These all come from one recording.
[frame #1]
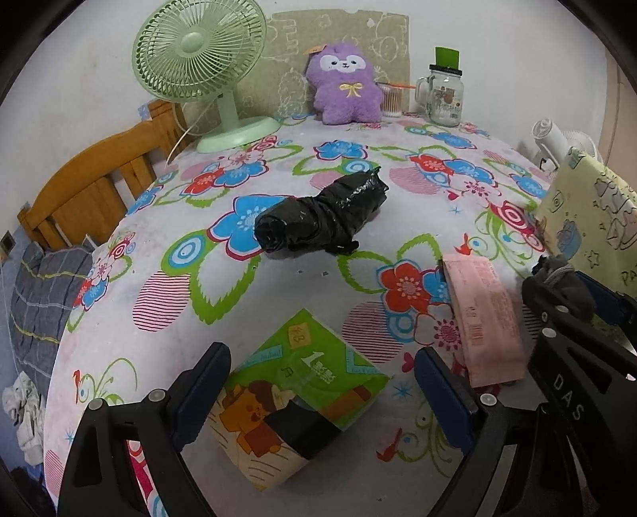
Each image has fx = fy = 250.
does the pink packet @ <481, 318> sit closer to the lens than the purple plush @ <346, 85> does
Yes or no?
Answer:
Yes.
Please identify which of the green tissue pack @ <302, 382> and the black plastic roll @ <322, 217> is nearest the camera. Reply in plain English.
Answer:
It's the green tissue pack.
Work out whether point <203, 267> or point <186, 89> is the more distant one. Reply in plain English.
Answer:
Point <186, 89> is more distant.
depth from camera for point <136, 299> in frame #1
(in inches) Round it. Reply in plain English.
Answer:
It's about 6 in away.
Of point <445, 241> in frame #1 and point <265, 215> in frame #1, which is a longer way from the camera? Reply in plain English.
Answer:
The more distant is point <445, 241> in frame #1.
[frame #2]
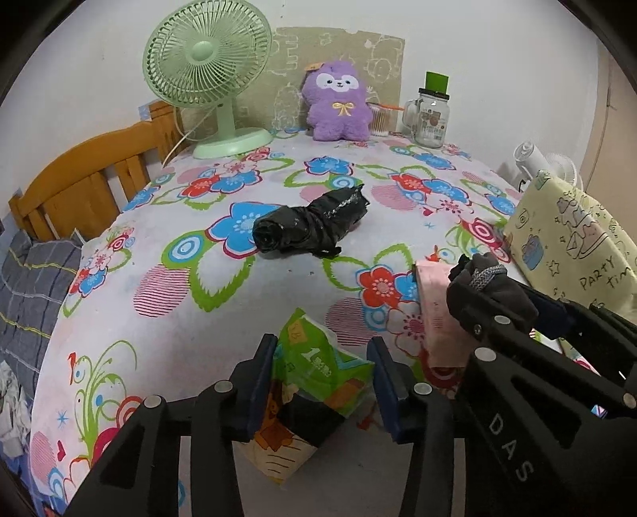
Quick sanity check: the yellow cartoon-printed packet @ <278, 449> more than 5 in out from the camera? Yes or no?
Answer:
No.
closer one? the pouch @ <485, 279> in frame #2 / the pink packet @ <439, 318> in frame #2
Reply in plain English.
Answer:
The pouch is closest.
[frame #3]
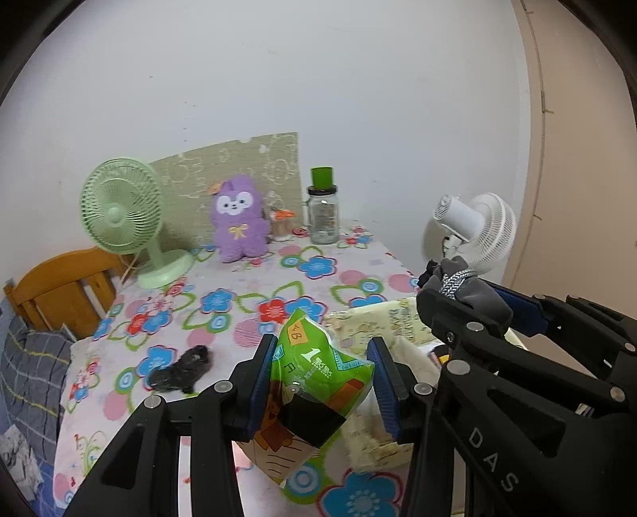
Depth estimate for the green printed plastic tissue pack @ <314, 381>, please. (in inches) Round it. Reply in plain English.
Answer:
Maybe 4 in.
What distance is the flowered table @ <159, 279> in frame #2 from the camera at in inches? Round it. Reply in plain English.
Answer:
Estimated at 7 in.
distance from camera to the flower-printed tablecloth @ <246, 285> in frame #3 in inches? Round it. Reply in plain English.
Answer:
Somewhere near 19 in.
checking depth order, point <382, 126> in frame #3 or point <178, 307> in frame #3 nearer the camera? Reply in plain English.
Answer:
I'd say point <178, 307> in frame #3.
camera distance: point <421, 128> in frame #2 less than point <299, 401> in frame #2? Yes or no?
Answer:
No.
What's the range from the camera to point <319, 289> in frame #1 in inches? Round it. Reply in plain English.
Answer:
That's 6 in.
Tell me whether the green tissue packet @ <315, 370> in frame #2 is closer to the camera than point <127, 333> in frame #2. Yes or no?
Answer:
Yes.
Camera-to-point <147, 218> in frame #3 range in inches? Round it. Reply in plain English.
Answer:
The camera is 16 in from point <147, 218> in frame #3.
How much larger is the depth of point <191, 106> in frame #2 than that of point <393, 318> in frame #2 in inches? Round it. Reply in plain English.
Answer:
It's 5 in deeper.
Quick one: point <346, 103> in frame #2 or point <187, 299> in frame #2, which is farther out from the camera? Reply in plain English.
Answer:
Point <346, 103> in frame #2 is the more distant one.
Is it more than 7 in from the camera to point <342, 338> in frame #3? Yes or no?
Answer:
Yes.
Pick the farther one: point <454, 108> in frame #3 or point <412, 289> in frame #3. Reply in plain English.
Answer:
Point <454, 108> in frame #3 is further away.
